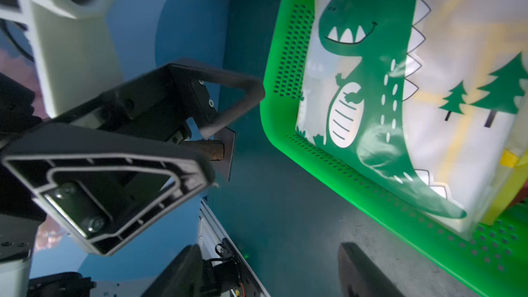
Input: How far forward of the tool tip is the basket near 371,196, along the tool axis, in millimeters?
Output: 107 millimeters
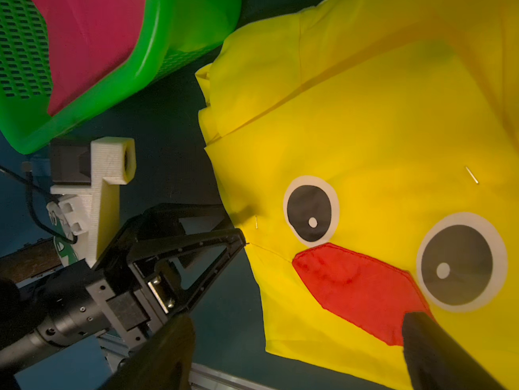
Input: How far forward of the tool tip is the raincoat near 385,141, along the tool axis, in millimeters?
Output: 96 millimeters
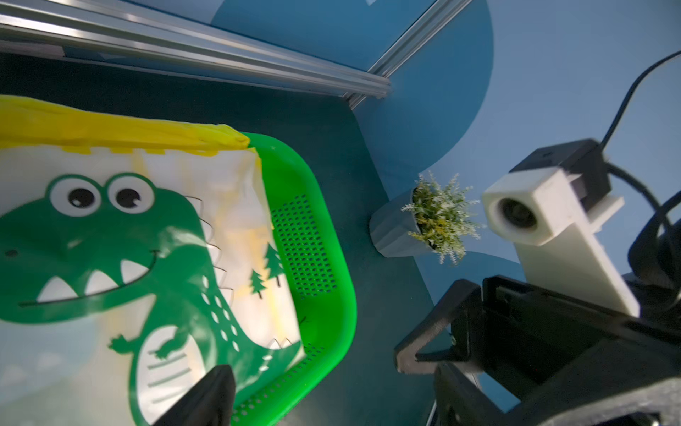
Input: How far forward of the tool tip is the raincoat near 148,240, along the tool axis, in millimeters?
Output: 89 millimeters
